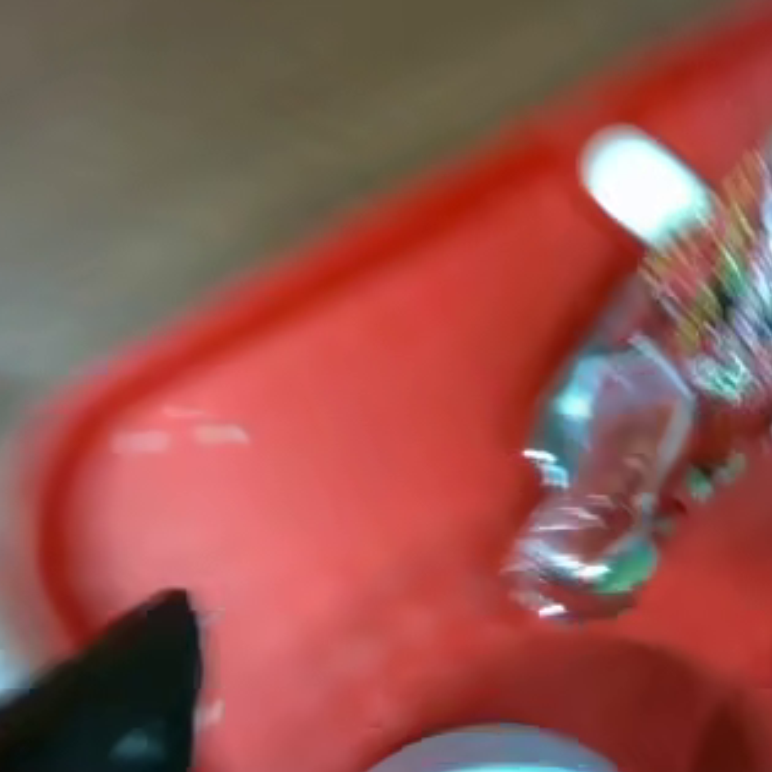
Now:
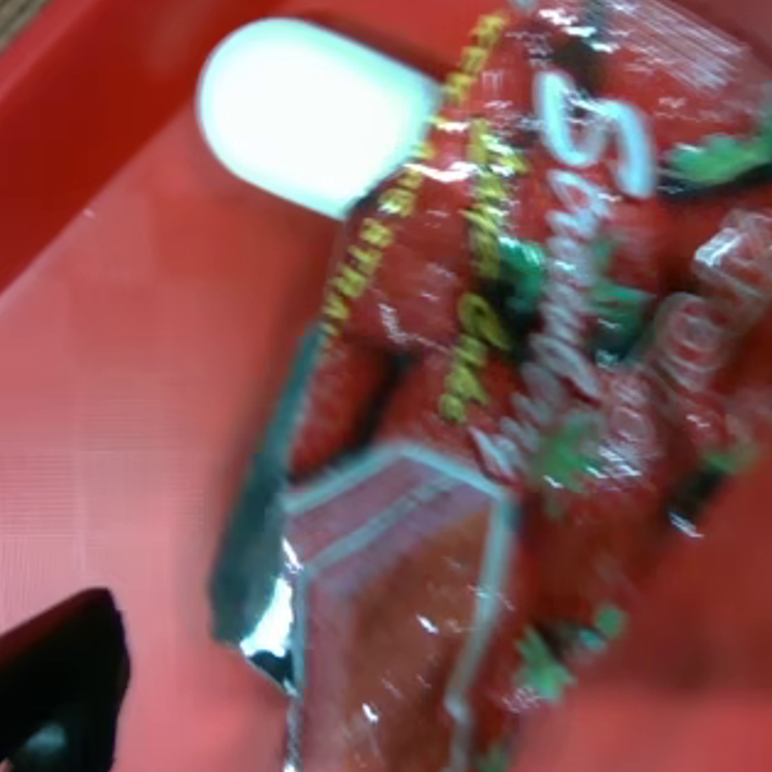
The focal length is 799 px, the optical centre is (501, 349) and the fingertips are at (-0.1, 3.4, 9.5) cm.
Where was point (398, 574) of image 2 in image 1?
[633, 421]
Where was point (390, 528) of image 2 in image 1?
[637, 394]
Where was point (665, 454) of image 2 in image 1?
out of view
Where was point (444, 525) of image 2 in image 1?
[662, 400]
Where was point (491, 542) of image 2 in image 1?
[678, 416]
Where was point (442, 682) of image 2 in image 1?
[636, 487]
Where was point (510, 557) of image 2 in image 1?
[688, 426]
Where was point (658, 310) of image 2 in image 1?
out of view
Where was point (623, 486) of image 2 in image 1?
[753, 401]
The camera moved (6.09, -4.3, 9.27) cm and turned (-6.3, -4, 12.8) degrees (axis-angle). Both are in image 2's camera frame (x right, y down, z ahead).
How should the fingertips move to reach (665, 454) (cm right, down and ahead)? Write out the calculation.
In image 1: out of view, so can't triangulate
Depth by eye ≈ 9.3 cm
Right of the camera = (x - centre x) * depth / focal length = (665 - 501) * 9.3 / 799 = 1.9 cm
Down from the camera = (y - centre y) * depth / focal length = (454 - 349) * 9.3 / 799 = 1.2 cm
Offset = (right, down, depth) - fingertips = (1.9, 1.2, 9.3) - (-0.1, 3.4, 9.5) = (2.0, -2.2, -0.2) cm
Would the fingertips close on that exact spot? no
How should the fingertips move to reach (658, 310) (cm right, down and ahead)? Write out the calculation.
In image 1: out of view, so can't triangulate
Depth by eye ≈ 8.9 cm
Right of the camera = (x - centre x) * depth / focal length = (658 - 501) * 8.9 / 799 = 1.7 cm
Down from the camera = (y - centre y) * depth / focal length = (310 - 349) * 8.9 / 799 = -0.4 cm
Offset = (right, down, depth) - fingertips = (1.7, -0.4, 8.9) - (-0.1, 3.4, 9.5) = (1.8, -3.8, -0.6) cm
Would the fingertips close on that exact spot? no
